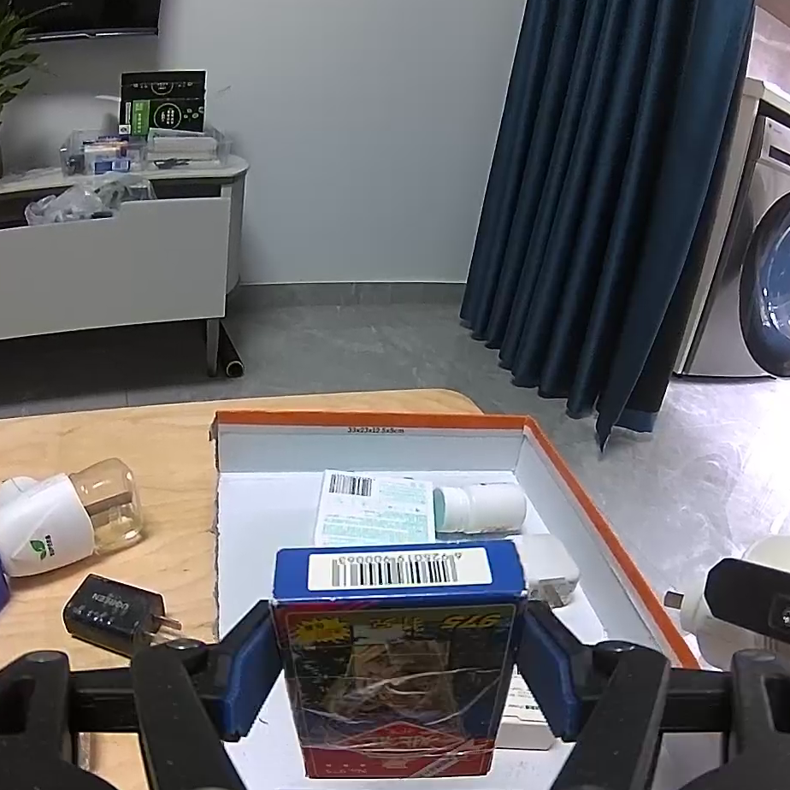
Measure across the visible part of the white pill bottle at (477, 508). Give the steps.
Real size ≈ 6.1 cm
Endpoints: (434, 510), (526, 507)
Size in pixels = sqrt((526 - 434)^2 + (510 - 507)^2) = 92 px
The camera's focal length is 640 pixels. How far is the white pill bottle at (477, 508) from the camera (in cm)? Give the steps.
Distance from the camera = focal length * real size / size in pixels = 640 * 6.1 / 92 = 42.4 cm
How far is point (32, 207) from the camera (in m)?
0.934
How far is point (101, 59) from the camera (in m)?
1.109
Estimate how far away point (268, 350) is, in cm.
148.0
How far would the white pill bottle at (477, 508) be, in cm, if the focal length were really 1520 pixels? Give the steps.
Distance from the camera = focal length * real size / size in pixels = 1520 * 6.1 / 92 = 100.8 cm
